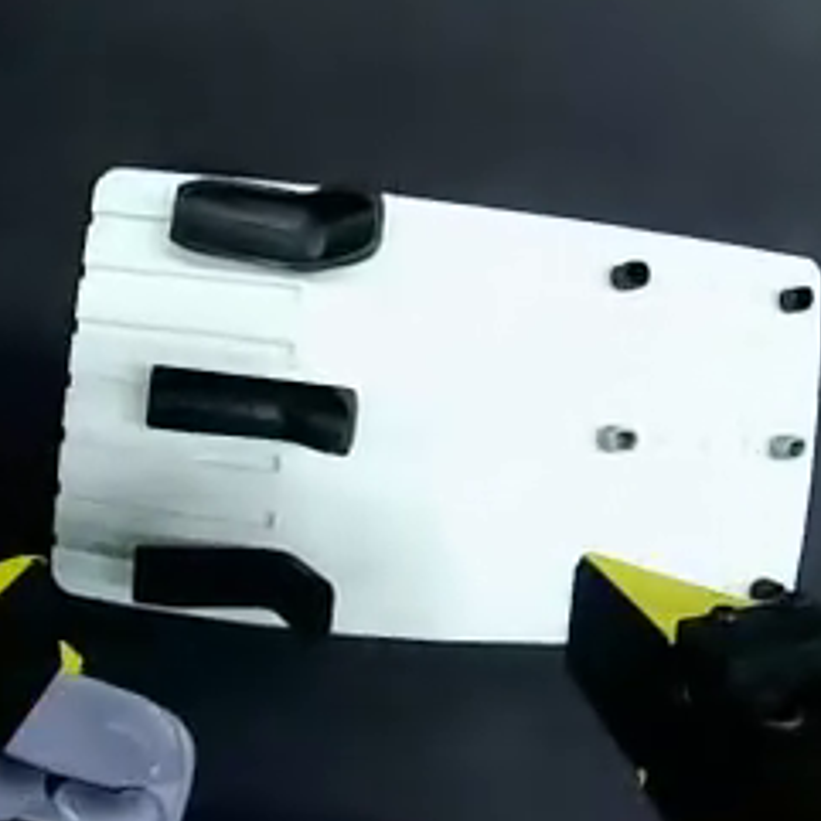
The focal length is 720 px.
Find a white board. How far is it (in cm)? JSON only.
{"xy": [488, 342], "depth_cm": 25.1}
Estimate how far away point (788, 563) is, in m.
0.244
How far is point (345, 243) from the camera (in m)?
0.224
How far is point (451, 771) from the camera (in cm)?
23.7
